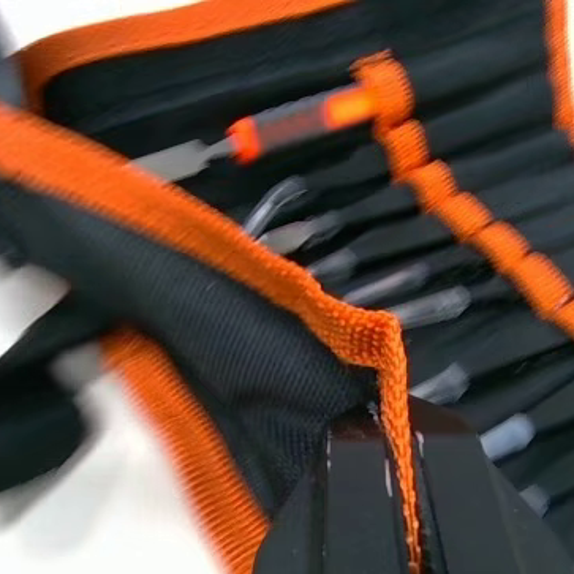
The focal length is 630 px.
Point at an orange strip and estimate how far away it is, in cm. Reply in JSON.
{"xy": [234, 525], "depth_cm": 11.4}
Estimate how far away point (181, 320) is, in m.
0.12
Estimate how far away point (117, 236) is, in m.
0.11
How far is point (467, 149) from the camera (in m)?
0.19
